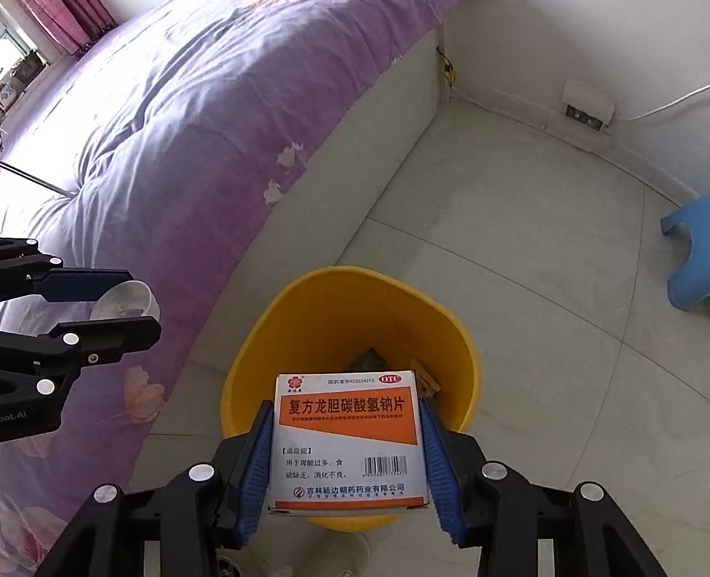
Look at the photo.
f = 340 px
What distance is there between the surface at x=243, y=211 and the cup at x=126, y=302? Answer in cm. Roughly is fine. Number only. 22
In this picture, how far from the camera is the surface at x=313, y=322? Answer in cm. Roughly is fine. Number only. 39
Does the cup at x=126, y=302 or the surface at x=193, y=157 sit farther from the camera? surface at x=193, y=157
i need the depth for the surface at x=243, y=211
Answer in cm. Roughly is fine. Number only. 36
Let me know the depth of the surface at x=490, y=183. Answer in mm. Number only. 770
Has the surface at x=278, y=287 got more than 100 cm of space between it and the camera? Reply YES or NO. NO
